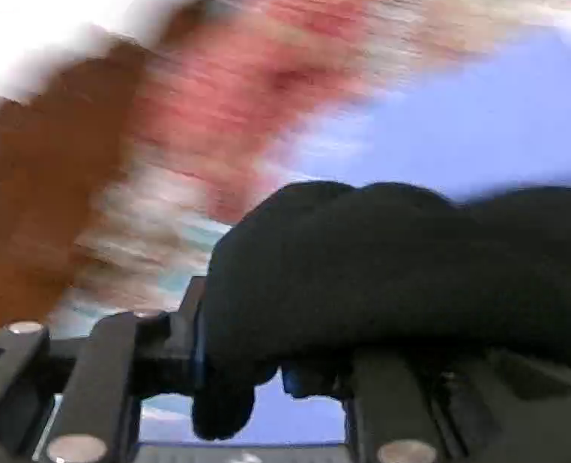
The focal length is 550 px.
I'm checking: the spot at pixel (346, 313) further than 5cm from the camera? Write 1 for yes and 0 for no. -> 1
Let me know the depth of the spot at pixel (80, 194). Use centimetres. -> The camera is 93.3cm from the spot at pixel (80, 194).
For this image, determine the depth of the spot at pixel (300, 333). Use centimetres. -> 8.7cm from the camera.
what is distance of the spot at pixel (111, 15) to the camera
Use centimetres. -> Maybe 103.4cm.
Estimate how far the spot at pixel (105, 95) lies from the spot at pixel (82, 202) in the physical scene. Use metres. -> Around 0.207m, point to point.
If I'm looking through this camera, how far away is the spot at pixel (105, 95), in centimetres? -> 96.7cm.
